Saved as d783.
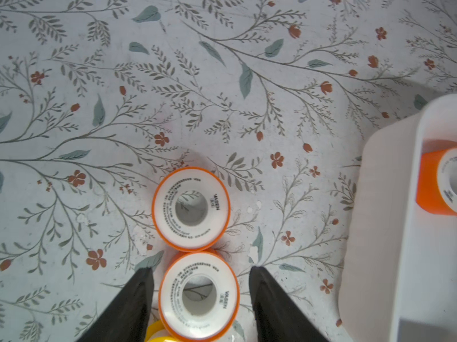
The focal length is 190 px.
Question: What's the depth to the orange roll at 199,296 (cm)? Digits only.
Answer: 19

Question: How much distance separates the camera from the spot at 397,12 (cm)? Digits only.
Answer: 27

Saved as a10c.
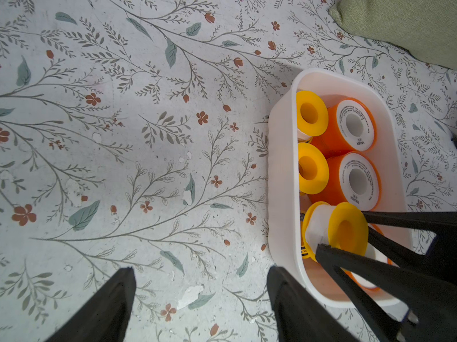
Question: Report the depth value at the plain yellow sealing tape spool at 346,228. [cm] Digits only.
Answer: 19

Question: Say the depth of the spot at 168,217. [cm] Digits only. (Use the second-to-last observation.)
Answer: 17

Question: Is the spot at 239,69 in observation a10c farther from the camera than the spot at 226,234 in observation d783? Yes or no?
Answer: yes

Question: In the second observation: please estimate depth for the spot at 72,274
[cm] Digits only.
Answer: 16

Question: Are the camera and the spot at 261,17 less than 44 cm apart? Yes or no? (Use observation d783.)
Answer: yes

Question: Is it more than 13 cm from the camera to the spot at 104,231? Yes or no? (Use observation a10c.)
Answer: yes

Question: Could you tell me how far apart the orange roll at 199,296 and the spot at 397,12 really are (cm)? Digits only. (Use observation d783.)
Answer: 39

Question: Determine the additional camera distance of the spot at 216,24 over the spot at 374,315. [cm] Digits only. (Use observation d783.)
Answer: 5

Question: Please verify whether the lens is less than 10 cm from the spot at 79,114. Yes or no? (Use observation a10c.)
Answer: no

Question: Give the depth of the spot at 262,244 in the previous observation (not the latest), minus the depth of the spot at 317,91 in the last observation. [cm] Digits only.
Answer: -7

